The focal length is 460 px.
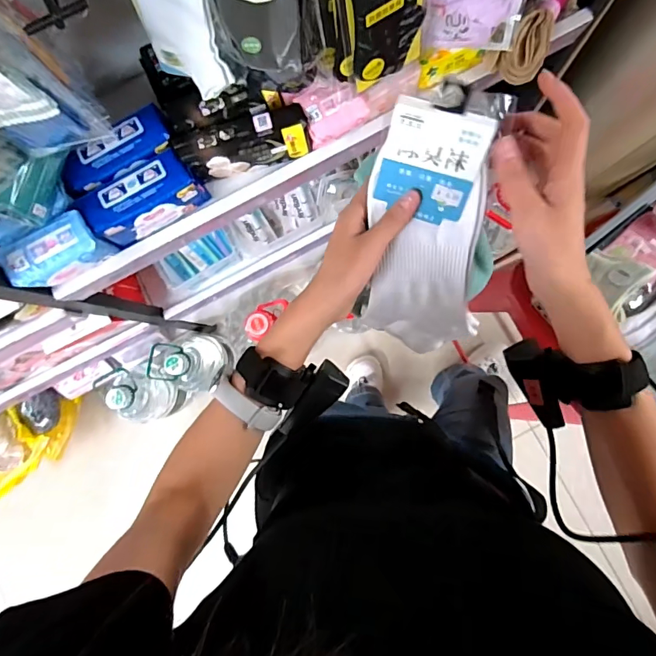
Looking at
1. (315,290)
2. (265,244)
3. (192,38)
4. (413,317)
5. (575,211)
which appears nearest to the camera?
(575,211)

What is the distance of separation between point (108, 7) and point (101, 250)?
0.321 metres

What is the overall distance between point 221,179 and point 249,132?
0.105 m

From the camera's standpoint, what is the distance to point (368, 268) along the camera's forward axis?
351mm

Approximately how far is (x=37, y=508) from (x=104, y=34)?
1.442m

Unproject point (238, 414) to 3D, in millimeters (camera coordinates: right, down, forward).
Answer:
(-71, 66, 370)

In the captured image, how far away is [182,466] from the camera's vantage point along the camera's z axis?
380mm

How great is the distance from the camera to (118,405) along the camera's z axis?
113.2 cm

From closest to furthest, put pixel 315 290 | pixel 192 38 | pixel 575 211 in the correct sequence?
pixel 575 211, pixel 315 290, pixel 192 38

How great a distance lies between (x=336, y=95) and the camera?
569 millimetres

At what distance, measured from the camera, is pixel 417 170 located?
1.087ft

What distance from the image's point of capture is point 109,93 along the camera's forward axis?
65.8 cm

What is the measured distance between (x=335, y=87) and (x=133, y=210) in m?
0.300

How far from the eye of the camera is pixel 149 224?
0.618m

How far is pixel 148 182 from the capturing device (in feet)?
1.888

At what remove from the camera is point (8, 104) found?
39.7 centimetres

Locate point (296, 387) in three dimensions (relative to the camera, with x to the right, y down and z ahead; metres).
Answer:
(-0.027, 0.049, 0.395)

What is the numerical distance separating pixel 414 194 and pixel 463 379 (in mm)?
563

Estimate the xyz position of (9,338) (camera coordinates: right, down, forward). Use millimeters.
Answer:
(-511, 14, 744)

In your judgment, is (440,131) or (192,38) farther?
(192,38)

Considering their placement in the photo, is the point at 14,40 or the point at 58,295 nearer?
the point at 14,40

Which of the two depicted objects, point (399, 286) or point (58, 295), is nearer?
point (399, 286)

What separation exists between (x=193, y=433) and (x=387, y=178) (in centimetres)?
25.6
